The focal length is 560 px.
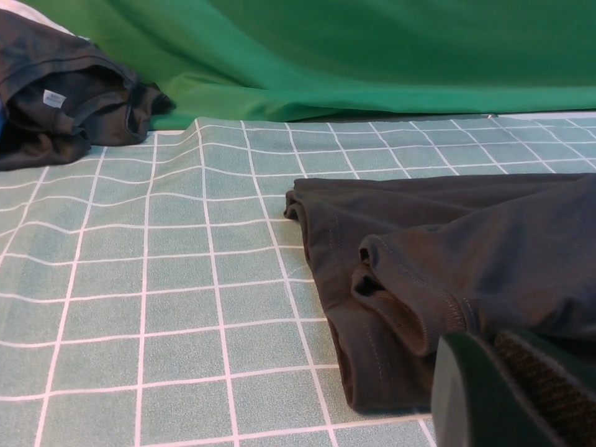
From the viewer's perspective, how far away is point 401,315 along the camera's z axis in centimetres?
30.3

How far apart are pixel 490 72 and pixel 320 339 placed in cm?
45.6

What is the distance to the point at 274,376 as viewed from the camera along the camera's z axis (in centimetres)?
30.9

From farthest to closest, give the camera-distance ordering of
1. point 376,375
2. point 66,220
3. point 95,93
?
point 95,93 > point 66,220 > point 376,375

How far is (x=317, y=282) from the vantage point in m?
0.37

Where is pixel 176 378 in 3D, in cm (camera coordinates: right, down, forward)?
(-6.7, 8.5, 30.4)

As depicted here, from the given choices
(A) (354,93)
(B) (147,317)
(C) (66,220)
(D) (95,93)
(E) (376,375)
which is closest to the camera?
(E) (376,375)

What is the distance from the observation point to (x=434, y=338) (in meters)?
0.28

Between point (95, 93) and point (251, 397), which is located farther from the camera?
point (95, 93)

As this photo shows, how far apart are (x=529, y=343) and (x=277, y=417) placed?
0.20 m

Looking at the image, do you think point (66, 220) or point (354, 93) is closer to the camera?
point (66, 220)

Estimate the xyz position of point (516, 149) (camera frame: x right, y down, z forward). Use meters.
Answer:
(0.218, -0.074, 0.574)

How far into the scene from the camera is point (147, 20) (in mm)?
577

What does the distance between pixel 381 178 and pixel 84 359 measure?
308 millimetres

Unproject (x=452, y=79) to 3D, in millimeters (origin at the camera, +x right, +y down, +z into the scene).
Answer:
(178, -166, 660)

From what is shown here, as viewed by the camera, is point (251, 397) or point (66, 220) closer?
point (251, 397)

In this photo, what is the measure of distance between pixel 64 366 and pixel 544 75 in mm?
609

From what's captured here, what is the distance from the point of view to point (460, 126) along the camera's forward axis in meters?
0.62

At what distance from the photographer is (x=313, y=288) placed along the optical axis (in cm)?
37.3

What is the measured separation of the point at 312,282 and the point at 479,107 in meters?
0.38

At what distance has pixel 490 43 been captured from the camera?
0.64 m

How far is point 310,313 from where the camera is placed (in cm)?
35.3
